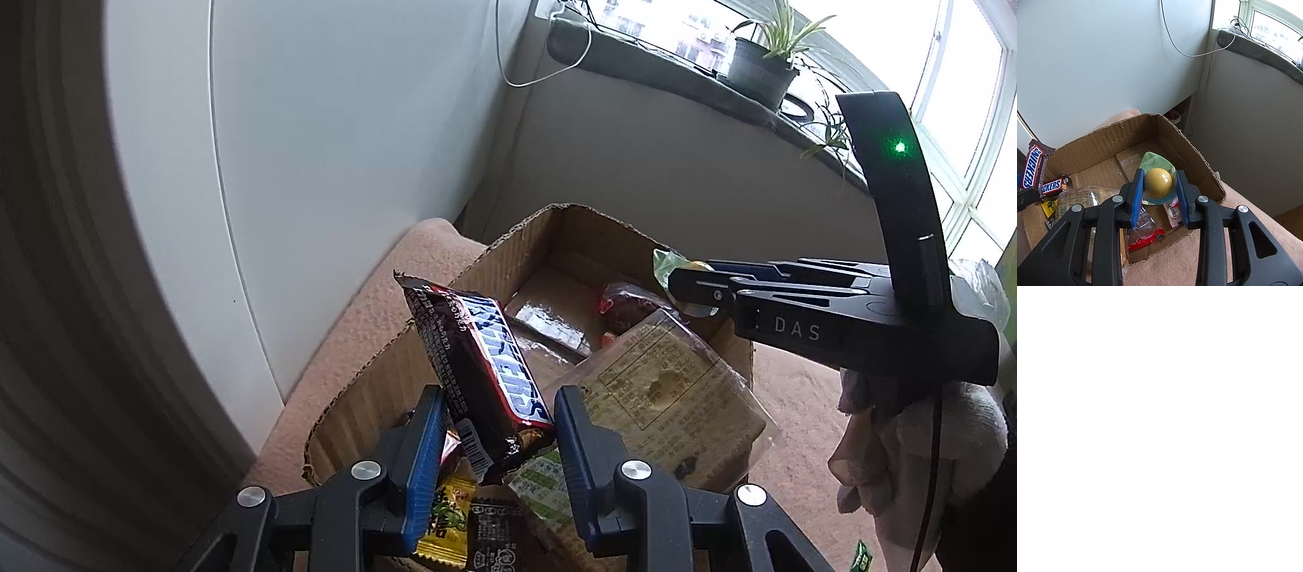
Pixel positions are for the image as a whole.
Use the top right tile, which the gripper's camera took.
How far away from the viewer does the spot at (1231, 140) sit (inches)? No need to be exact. Around 24in
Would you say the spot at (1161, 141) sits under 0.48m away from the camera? Yes
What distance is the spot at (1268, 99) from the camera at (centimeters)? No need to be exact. Around 37cm
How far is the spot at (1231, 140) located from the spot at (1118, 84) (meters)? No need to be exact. Around 0.58m
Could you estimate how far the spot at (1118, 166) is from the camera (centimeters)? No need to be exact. Around 21cm
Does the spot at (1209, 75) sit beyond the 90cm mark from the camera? No
